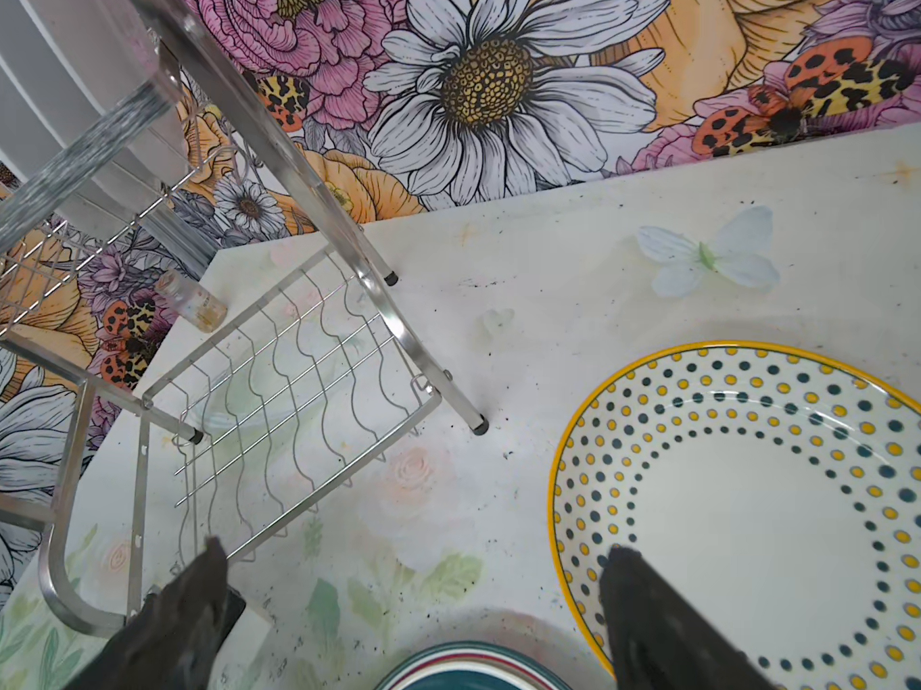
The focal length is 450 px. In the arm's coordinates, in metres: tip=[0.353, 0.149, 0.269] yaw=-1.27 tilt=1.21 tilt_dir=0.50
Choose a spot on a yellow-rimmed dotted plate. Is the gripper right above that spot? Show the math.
Yellow-rimmed dotted plate: at (794, 491)
Where the gripper would land: (619, 669)
Gap right in the image ≈ 0.121 m
Gap up in the image ≈ 0.074 m
Image right, in the arm's axes = (cos(yaw), sin(yaw)) = (cos(-1.27), sin(-1.27)) = (0.296, -0.955)
Image up, in the arm's axes = (-sin(yaw), cos(yaw)) = (0.955, 0.296)
Move = gap right × image right + gap up × image up = 0.121 × (0.296, -0.955) + 0.074 × (0.955, 0.296) = (0.106, -0.094) m
New position = tip + move = (0.353, 0.149) + (0.106, -0.094) = (0.459, 0.055) m
Length of the move = √(0.106² + (-0.094)²) = 0.142 m
Lined up (within 0.02 m)? 0.142 ≥ 0.02, so no
